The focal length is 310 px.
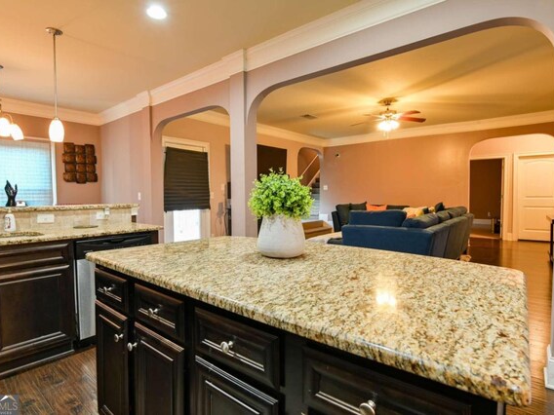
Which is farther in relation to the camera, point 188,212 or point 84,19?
point 188,212

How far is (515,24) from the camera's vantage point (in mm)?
2073

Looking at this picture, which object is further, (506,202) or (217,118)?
(506,202)

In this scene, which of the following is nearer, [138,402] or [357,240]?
[138,402]

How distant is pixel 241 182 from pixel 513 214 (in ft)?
25.1

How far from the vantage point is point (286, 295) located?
93 cm

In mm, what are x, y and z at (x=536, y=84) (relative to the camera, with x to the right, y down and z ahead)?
(3616, -1720, 4371)

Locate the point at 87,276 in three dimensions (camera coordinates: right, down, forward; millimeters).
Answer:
(-1534, 554, 2445)

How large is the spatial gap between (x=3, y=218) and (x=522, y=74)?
5912mm

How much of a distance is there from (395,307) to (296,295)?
0.28m

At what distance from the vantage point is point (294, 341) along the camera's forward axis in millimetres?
811

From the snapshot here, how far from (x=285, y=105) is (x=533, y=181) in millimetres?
6506

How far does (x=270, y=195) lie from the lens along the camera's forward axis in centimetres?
133

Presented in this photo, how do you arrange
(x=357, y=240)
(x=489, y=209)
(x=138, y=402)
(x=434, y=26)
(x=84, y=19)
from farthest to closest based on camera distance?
(x=489, y=209) → (x=357, y=240) → (x=84, y=19) → (x=434, y=26) → (x=138, y=402)

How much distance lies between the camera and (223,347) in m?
0.95

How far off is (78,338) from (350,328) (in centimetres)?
258

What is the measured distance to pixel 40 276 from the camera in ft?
7.25

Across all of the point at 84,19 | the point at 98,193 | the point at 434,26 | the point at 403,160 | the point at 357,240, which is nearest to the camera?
the point at 434,26

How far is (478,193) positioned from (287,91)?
8735 mm

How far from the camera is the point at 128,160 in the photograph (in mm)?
5234

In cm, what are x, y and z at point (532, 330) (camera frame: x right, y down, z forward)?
(227, 110, 279)

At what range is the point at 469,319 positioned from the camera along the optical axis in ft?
2.48

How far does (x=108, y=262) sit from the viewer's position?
140 cm
